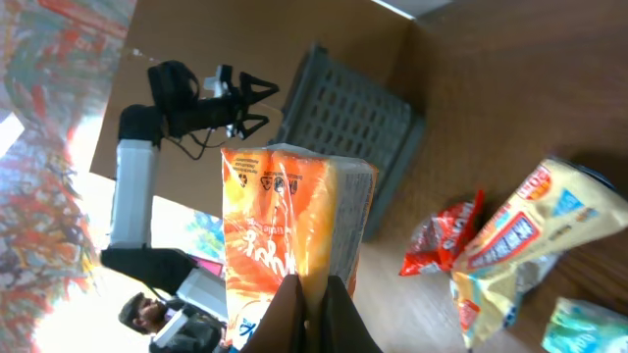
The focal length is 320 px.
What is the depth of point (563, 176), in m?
0.310
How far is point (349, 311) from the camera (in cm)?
7.0
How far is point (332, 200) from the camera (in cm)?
8.5
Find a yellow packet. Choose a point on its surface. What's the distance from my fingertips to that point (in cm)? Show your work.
Where the fingertips would meet: at (310, 292), depth ~ 9.5 cm
Yellow packet: at (563, 211), depth ~ 29.3 cm
Ahead = object depth - fingertip depth = 29.3 - 9.5 = 19.8 cm
Right of the fingertips ~ 23.5 cm
Down from the fingertips ~ -0.1 cm
Distance = sqrt(ahead**2 + right**2 + down**2) = sqrt(19.8**2 + 23.5**2 + (-0.1)**2) = 30.7 cm
